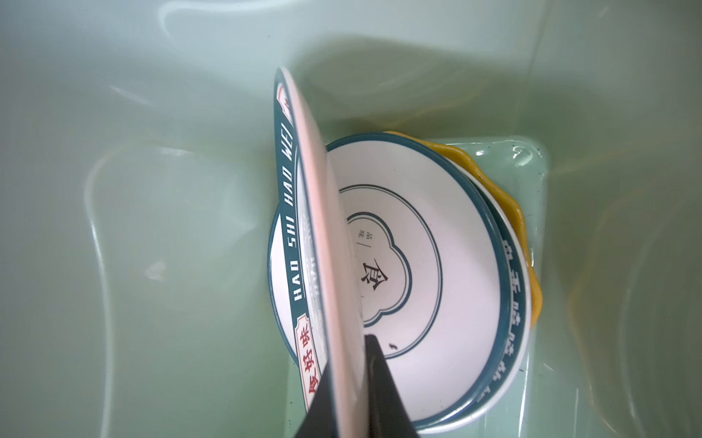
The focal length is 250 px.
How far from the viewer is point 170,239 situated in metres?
0.15

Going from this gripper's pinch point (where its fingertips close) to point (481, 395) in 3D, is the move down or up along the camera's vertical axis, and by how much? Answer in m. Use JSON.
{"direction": "down", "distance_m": 0.040}

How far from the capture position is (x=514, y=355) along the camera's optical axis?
123mm

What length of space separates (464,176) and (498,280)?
0.05 meters

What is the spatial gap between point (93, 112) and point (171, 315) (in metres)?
0.11

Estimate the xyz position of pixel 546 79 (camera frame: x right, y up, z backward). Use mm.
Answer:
(75, 47, -96)

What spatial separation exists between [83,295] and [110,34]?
114mm

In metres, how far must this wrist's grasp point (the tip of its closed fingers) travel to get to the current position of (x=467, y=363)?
0.07

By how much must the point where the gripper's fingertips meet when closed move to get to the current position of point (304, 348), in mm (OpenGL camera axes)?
(-31, -32, -59)

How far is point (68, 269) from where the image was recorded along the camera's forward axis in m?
0.12

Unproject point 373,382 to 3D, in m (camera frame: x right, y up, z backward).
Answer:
(0.005, -0.044, -0.066)

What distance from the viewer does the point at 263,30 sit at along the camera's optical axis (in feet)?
0.31

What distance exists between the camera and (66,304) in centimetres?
11.6

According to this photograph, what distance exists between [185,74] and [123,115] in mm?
37

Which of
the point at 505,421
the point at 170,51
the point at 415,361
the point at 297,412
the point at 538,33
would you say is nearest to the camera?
the point at 538,33

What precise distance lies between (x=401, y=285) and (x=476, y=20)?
11.8 cm

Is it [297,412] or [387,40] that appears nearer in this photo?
[387,40]

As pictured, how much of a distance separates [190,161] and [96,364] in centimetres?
11.2

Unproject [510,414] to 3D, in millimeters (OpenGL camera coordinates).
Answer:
(108, -134, -169)

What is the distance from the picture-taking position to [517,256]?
124 mm

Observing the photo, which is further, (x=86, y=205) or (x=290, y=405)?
(x=290, y=405)

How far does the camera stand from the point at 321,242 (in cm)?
7.4

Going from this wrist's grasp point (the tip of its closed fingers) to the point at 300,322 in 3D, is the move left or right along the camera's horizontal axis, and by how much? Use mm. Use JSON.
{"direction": "left", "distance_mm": 34}

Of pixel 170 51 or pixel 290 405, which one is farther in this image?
pixel 290 405

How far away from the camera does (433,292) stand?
134 millimetres

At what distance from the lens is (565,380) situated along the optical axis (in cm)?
15.8

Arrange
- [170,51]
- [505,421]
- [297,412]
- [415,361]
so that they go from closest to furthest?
[170,51], [415,361], [505,421], [297,412]
